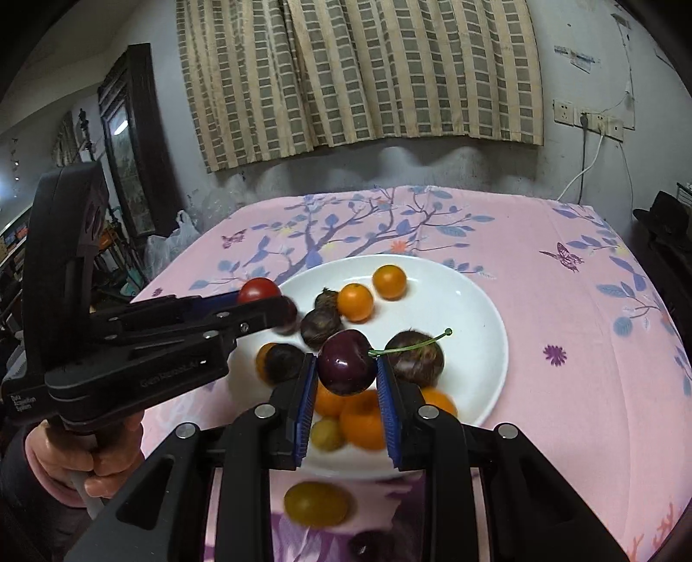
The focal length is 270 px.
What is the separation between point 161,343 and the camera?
0.090 meters

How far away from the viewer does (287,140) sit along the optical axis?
2.593ft

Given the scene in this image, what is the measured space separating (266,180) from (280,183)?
7.5 centimetres

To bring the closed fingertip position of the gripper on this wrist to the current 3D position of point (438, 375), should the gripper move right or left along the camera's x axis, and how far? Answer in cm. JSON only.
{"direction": "right", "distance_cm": 5.9}

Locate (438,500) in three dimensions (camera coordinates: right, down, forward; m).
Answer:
(0.020, 0.045, 0.042)

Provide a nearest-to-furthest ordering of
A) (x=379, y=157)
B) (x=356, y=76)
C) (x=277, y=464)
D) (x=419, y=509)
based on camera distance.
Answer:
(x=277, y=464) → (x=419, y=509) → (x=356, y=76) → (x=379, y=157)

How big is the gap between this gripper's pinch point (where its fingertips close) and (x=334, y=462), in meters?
0.085

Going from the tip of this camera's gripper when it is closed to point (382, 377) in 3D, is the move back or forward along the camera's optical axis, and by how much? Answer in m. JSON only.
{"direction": "back", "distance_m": 0.025}

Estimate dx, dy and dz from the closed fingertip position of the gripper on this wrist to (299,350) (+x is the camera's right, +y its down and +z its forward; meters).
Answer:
(-0.039, 0.007, 0.073)

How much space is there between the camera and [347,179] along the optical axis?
3.309 feet

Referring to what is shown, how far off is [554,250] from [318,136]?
2.717 ft

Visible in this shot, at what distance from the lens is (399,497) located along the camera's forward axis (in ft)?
0.474

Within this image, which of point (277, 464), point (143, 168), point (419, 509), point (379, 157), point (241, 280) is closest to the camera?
point (277, 464)

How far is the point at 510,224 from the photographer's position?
1.265ft

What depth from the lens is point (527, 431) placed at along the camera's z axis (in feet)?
0.502

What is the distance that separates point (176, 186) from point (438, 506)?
179.3cm

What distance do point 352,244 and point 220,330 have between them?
31.6 centimetres

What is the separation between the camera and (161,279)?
454mm

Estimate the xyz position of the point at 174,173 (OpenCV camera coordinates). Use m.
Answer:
(-1.052, -0.740, 1.249)

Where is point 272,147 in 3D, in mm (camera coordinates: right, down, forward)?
(-281, -548, 857)

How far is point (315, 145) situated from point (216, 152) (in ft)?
1.920

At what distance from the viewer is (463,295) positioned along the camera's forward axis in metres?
0.259

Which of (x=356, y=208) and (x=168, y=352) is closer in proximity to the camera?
(x=168, y=352)

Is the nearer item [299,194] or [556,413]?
[556,413]

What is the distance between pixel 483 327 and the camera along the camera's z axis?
0.224m

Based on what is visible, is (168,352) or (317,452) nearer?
(168,352)

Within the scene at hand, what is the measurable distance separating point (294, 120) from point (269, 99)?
177 millimetres
